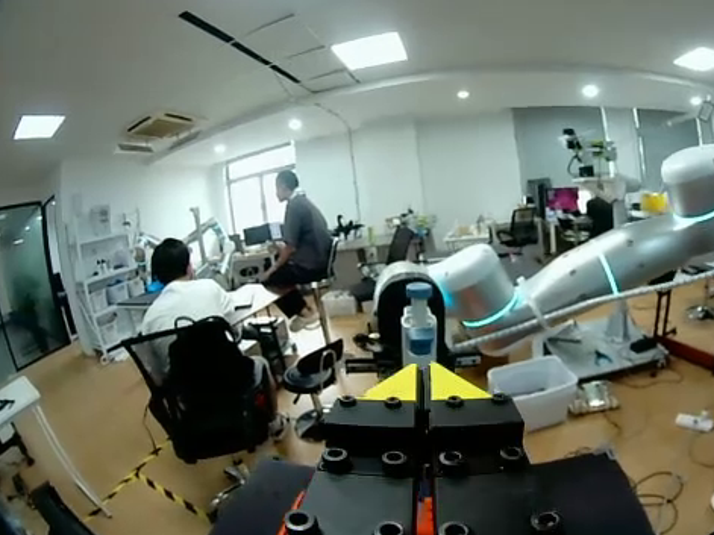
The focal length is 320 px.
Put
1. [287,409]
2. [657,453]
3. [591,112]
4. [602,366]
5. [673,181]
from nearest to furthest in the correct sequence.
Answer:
[673,181] < [657,453] < [602,366] < [287,409] < [591,112]

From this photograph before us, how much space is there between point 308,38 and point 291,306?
211.1cm

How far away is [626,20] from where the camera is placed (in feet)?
4.353

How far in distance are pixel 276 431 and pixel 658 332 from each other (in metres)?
2.840

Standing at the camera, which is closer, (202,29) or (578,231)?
(202,29)

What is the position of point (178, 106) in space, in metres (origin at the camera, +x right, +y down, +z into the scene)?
(-2.045, -1.646, 2.796)

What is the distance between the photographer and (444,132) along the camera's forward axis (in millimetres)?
4512

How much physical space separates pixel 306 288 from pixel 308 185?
332.8 centimetres

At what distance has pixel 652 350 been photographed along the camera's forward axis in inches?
54.29

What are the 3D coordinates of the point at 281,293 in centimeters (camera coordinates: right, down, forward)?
(-52.4, 17.9, 217.3)

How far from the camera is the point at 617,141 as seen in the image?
3.793 meters

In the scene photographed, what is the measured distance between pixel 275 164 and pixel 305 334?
3469mm

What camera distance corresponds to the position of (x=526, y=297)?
42.5 centimetres

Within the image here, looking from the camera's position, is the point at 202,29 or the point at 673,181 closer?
the point at 673,181

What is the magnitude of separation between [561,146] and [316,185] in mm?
4132

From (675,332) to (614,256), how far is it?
244.6 cm

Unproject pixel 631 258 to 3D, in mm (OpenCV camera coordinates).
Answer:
(369, -6, 321)

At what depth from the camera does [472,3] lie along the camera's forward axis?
1636 mm

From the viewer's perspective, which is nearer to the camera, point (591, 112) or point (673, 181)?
point (673, 181)

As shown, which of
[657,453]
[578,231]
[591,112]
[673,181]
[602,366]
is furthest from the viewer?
[591,112]

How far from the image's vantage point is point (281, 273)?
96.16 inches

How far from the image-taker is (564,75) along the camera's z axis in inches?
104.26

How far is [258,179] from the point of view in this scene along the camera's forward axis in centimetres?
558.9
